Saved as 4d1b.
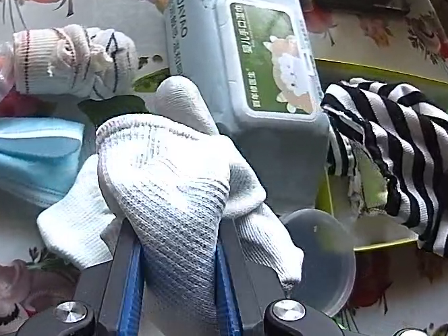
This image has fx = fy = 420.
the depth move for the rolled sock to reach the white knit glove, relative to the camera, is closer
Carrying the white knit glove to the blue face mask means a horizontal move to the left in the frame.
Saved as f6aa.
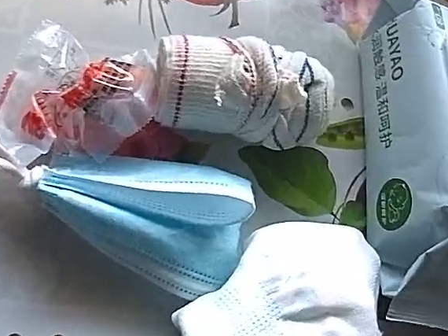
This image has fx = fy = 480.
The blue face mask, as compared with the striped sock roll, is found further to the left in the image.
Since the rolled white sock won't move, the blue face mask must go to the right in the image to meet it.
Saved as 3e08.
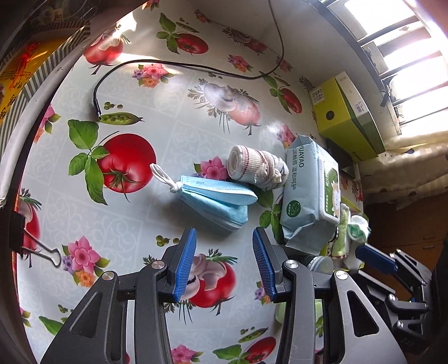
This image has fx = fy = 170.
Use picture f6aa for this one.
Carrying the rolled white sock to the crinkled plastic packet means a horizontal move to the left in the frame.
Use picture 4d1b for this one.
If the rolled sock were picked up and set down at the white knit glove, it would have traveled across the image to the right.
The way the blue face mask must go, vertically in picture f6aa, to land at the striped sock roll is up.
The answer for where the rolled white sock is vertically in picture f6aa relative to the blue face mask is down.
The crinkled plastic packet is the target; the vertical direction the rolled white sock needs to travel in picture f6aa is up.
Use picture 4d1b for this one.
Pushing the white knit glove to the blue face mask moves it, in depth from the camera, farther
